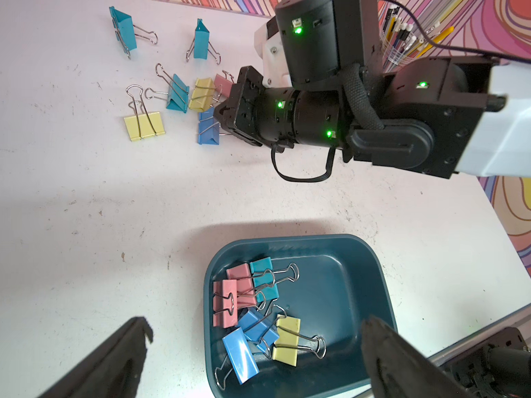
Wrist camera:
the pink clip at (225, 292) L/R of the fingertips = left
forward gripper travel left to the pink clip at (225, 292) (centimeters) = 14
viewer distance to the yellow clip at (284, 355) (centimeters) = 29
gripper-frame vertical shift to the yellow clip at (284, 355) (centimeters) = down by 20
